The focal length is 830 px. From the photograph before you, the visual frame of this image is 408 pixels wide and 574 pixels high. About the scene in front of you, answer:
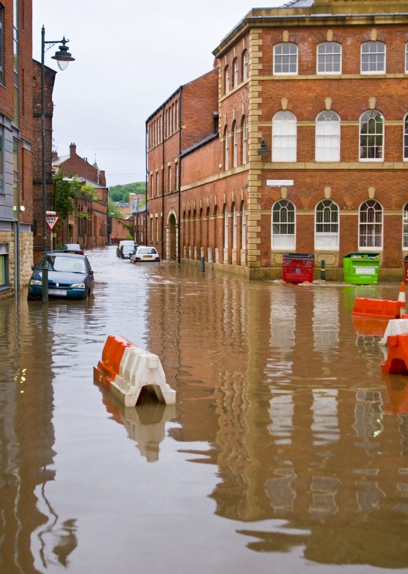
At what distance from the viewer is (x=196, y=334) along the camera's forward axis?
15656 millimetres

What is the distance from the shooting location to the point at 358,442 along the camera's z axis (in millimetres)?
7430

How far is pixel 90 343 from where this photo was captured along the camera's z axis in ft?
45.8

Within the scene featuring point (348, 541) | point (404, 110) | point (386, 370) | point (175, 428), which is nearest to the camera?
point (348, 541)

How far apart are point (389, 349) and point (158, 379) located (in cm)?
372

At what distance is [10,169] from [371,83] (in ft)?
57.0

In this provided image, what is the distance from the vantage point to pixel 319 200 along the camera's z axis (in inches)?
1406

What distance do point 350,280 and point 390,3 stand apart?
12.5 metres

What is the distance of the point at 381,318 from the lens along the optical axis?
62.5ft

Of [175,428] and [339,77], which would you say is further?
[339,77]

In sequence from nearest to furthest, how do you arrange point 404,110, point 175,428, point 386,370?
point 175,428, point 386,370, point 404,110

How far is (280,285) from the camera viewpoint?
32.5 m

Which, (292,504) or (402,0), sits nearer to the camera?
(292,504)

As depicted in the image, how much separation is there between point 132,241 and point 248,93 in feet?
126

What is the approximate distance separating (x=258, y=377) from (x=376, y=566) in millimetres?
6273

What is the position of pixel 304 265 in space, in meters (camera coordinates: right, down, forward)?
(3.98, -0.84, 32.94)

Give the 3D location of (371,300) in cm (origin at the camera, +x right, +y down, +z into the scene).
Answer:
(397, 33, 1978)

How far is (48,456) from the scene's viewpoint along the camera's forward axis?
22.6 ft

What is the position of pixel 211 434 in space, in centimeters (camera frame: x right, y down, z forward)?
(7, 136, 770)

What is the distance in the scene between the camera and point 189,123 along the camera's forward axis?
58969 millimetres

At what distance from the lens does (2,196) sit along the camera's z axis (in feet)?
76.2

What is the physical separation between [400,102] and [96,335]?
24.0 metres
